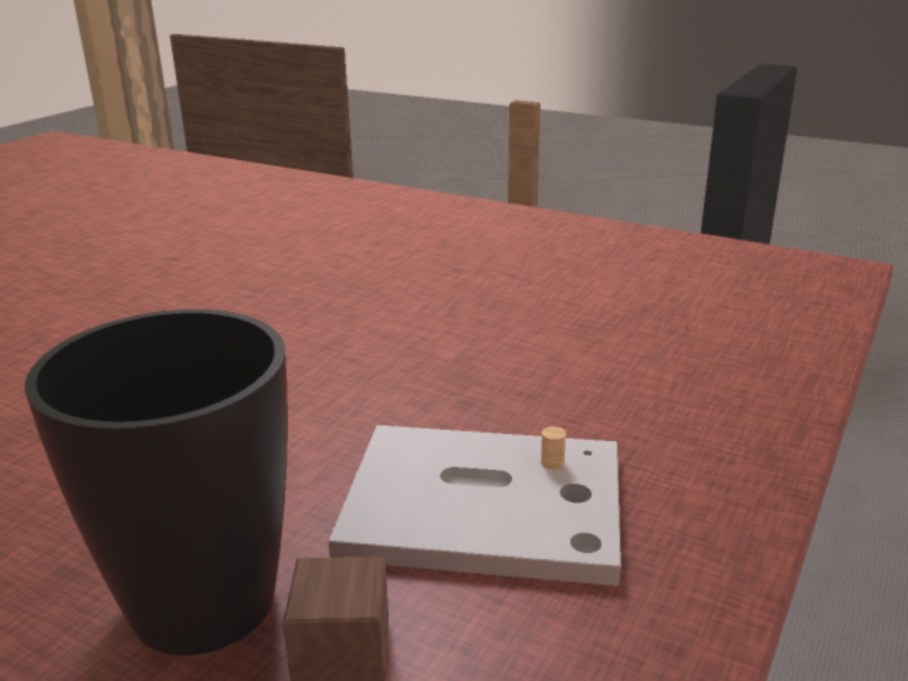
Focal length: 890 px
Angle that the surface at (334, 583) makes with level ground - 0 degrees
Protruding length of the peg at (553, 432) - 2 cm
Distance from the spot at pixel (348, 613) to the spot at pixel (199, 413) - 10 cm
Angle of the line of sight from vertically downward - 63 degrees
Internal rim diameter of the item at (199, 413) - 9 cm
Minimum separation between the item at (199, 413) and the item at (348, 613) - 1 cm
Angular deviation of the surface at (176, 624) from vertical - 11 degrees
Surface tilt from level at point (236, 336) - 88 degrees
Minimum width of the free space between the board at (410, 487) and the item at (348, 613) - 4 cm
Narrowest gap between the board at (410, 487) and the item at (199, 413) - 3 cm
